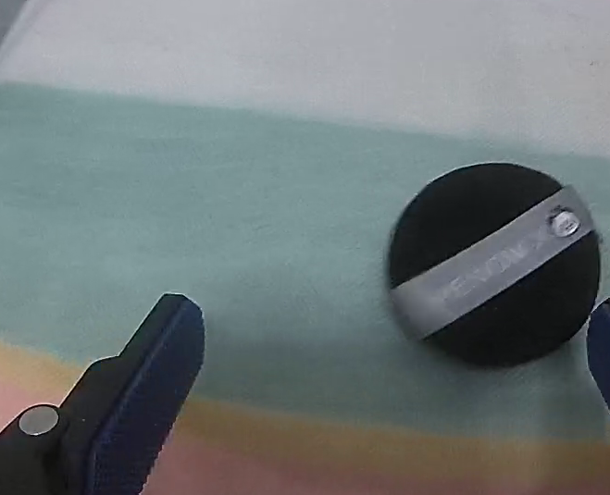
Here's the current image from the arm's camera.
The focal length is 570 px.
1. Please tell me whether the spot at pixel (130, 391) or the spot at pixel (459, 350) is farther from the camera.
the spot at pixel (459, 350)
2. distance from camera to the spot at pixel (191, 188)?
approx. 0.156 metres
3. What's the z-distance of the spot at pixel (442, 31) from the camera?
approx. 0.176 metres
4. depth of the spot at pixel (352, 25) relative to the spot at pixel (490, 278), how much more
approx. 0.049 metres
5. What's the distance to the spot at pixel (452, 39) from the camera position?
approx. 0.174 metres
6. need distance the spot at pixel (452, 39) to the spot at pixel (191, 188)
approx. 0.098 metres
